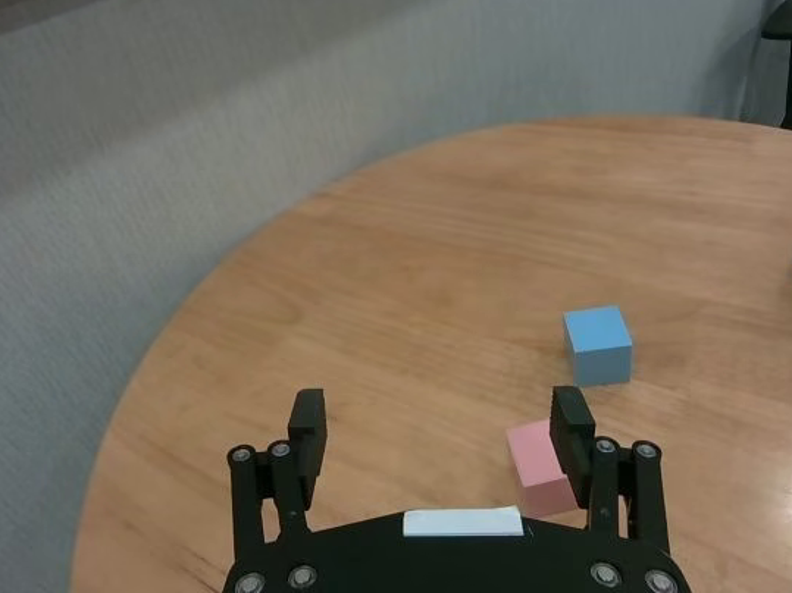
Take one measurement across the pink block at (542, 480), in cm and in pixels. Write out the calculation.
Physical size: about 4.1 cm
Opposite edges: (529, 422), (550, 514)
Apparent size = sqrt((550 - 529)^2 + (514 - 422)^2) = 94 px
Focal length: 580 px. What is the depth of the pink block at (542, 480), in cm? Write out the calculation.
Depth = focal length * physical size / apparent size = 580 * 4.1 / 94 = 25.3 cm
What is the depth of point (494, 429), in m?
0.305
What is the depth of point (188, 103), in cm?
42.5
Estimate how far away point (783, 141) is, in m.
0.454
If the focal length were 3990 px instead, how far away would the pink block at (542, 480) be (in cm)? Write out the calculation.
Depth = focal length * physical size / apparent size = 3990 * 4.1 / 94 = 174.0 cm
